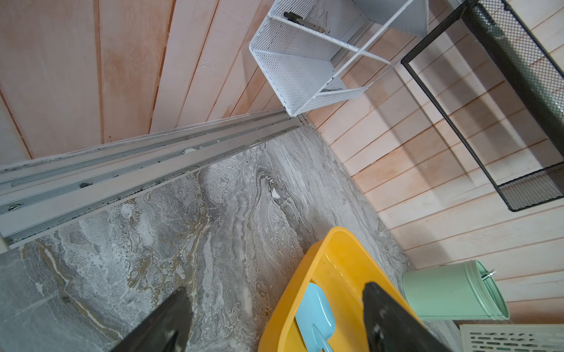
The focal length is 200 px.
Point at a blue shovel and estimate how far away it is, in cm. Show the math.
Pixel: (314, 314)
Edge pixels: (298, 325), (332, 313)
Apparent size = √((332 − 298)² + (325 − 313)²) = 36 px
True size ≈ 5.2 cm
Distance from the camera = focal length × true size ÷ apparent size = 200 × 5.2 ÷ 36 = 28.9 cm
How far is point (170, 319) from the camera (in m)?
0.069
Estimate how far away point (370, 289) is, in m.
0.091
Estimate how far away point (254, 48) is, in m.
0.299
